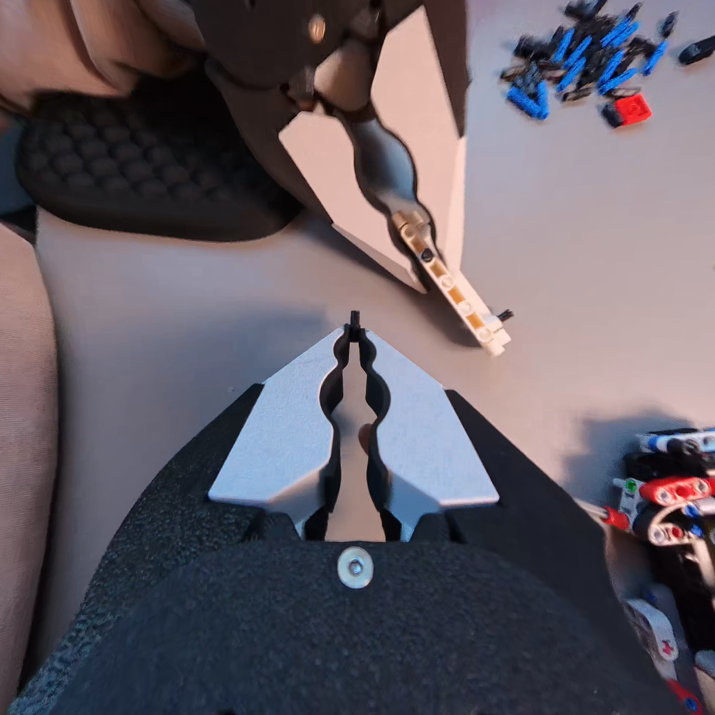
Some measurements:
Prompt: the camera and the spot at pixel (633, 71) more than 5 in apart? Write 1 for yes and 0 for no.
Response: 1

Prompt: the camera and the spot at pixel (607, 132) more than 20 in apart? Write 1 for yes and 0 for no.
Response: 0

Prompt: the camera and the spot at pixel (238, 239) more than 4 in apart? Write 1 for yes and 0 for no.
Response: 1

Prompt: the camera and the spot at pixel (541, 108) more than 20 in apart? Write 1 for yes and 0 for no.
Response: 0

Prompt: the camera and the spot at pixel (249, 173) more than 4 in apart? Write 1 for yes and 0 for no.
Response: 1

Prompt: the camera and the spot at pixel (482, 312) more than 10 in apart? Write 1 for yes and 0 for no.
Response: 0

